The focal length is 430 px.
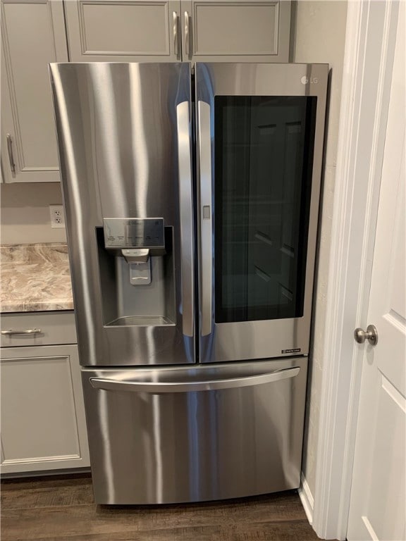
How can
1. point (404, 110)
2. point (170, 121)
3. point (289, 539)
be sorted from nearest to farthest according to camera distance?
point (404, 110) → point (170, 121) → point (289, 539)

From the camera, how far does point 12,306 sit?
5.63ft

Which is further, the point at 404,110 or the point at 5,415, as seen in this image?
the point at 5,415

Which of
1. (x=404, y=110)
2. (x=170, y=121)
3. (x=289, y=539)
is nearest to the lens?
(x=404, y=110)

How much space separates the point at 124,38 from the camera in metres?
1.73

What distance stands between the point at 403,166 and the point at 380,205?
17 cm

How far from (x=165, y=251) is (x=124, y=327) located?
12.7 inches

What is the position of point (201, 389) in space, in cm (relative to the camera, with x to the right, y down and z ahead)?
(-1, 46, 166)

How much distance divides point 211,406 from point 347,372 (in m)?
0.55

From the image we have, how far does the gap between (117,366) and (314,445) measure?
86 centimetres

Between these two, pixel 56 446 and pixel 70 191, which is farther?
pixel 56 446

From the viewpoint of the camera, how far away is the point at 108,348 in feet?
5.34

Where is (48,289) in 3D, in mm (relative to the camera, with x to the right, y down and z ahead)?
(-664, 84, 1854)

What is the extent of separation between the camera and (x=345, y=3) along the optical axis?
51.6 inches

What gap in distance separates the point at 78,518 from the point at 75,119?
162 centimetres

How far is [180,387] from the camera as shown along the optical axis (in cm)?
164

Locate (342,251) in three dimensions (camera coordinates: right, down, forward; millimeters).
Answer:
(461, -62, 1416)

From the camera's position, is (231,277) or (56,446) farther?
(56,446)

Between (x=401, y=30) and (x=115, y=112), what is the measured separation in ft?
2.86

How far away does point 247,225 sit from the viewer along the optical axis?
155 cm

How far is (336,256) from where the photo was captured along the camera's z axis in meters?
1.44

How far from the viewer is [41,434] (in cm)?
191

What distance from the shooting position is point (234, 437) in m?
1.77
